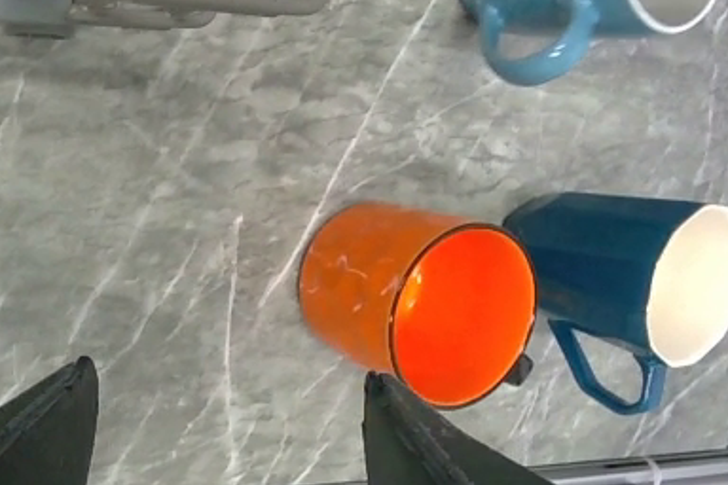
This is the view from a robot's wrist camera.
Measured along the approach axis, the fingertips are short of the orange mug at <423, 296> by 7 inches.
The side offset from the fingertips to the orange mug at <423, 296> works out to 4 inches right.
